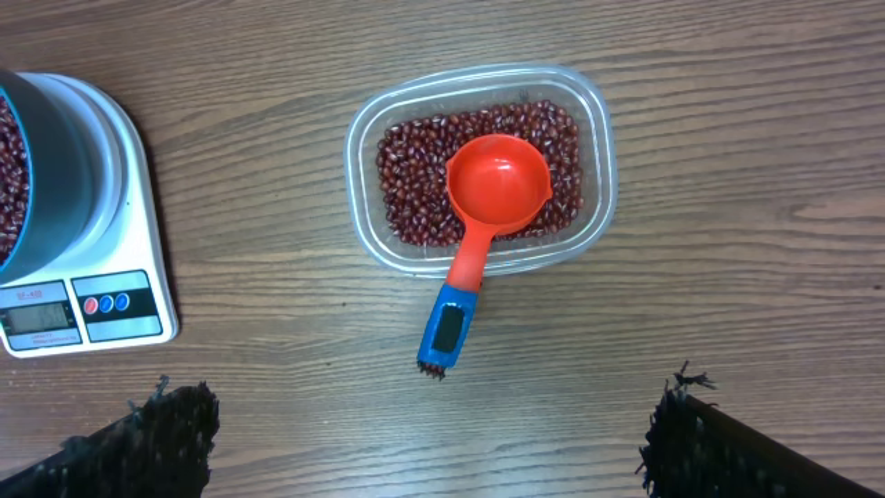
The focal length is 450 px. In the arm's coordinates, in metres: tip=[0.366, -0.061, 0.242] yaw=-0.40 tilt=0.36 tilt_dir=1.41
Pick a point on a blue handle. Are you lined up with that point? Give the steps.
Blue handle: pixel (447, 329)
Going straight down, the gripper lands at: (466, 284)
Gap right in the image ≈ -0.010 m
Gap up in the image ≈ -0.025 m
Image right, in the arm's axes = (cos(yaw), sin(yaw)) = (cos(-0.40), sin(-0.40)) = (0.921, -0.389)
Image up, in the arm's axes = (-sin(yaw), cos(yaw)) = (0.389, 0.921)
Move = gap right * image right + gap up * image up = -0.010 * (0.921, -0.389) + (-0.025) * (0.389, 0.921) = (-0.019, -0.019) m
Target = tip + move = (0.366, -0.061) + (-0.019, -0.019) = (0.347, -0.080) m
Distance to move = sqrt((-0.019)^2 + (-0.019)^2) = 0.027 m
Lined up (within 0.02 m)? 0.027 >= 0.02, so no
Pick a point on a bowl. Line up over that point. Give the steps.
Bowl: pixel (468, 89)
Going straight down, the gripper lands at: (466, 284)
Gap right in the image ≈ 0.000 m
Gap up in the image ≈ 0.116 m
Image right, in the arm's axes = (cos(yaw), sin(yaw)) = (cos(-0.40), sin(-0.40)) = (0.921, -0.389)
Image up, in the arm's axes = (-sin(yaw), cos(yaw)) = (0.389, 0.921)
Move = gap right * image right + gap up * image up = 0.000 * (0.921, -0.389) + 0.116 * (0.389, 0.921) = (0.045, 0.107) m
Target = tip + move = (0.366, -0.061) + (0.045, 0.107) = (0.411, 0.046) m
Distance to move = sqrt(0.045^2 + 0.107^2) = 0.116 m
Already lined up (within 0.02 m)? 0.116 >= 0.02, so no
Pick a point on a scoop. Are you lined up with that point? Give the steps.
Scoop: pixel (499, 173)
Going straight down, the gripper lands at: (466, 284)
Gap right in the image ≈ 0.019 m
Gap up in the image ≈ 0.067 m
Image right, in the arm's axes = (cos(yaw), sin(yaw)) = (cos(-0.40), sin(-0.40)) = (0.921, -0.389)
Image up, in the arm's axes = (-sin(yaw), cos(yaw)) = (0.389, 0.921)
Move = gap right * image right + gap up * image up = 0.019 * (0.921, -0.389) + 0.067 * (0.389, 0.921) = (0.044, 0.054) m
Target = tip + move = (0.366, -0.061) + (0.044, 0.054) = (0.410, -0.007) m
Distance to move = sqrt(0.044^2 + 0.054^2) = 0.070 m
Lined up (within 0.02 m)? 0.070 >= 0.02, so no
